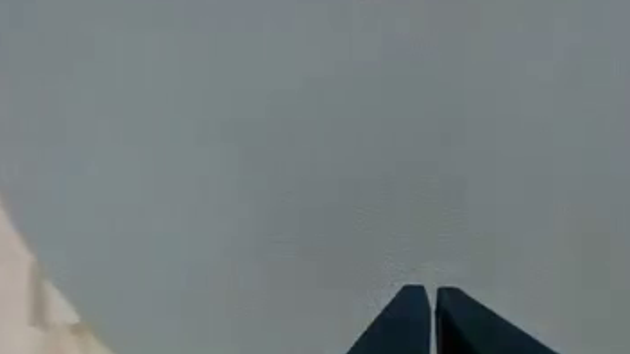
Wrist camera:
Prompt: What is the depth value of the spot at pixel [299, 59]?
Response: Depth: 20.4 cm.

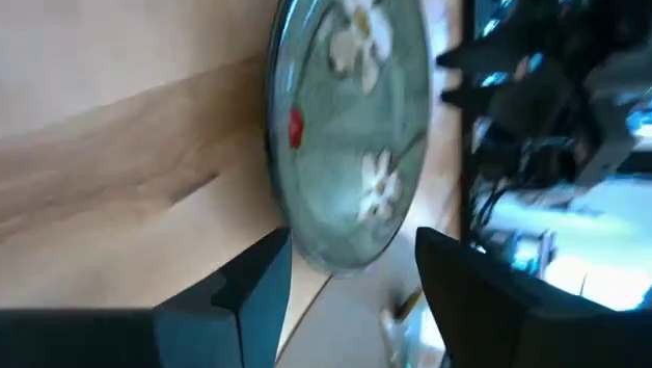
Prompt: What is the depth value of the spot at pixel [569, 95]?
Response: Depth: 21.2 cm.

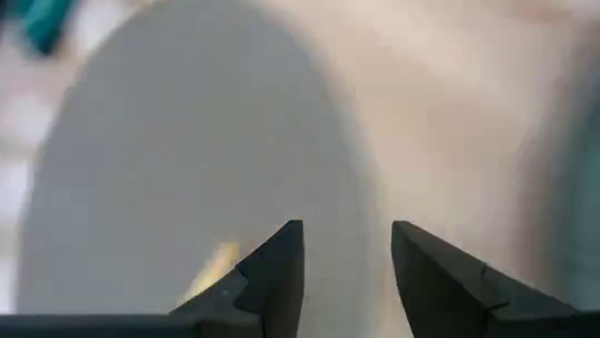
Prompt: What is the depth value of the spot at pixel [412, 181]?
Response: Depth: 15.5 cm.

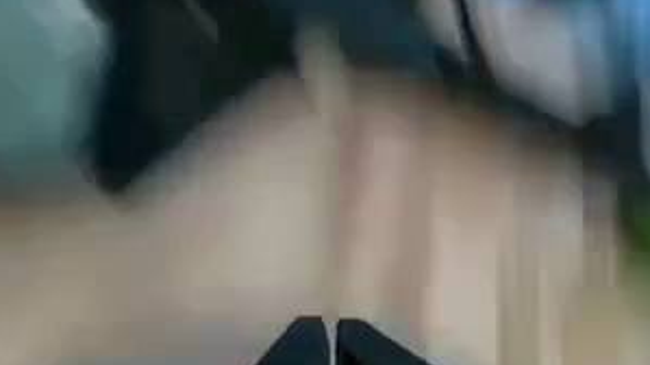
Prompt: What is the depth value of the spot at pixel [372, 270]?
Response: Depth: 35.0 cm.

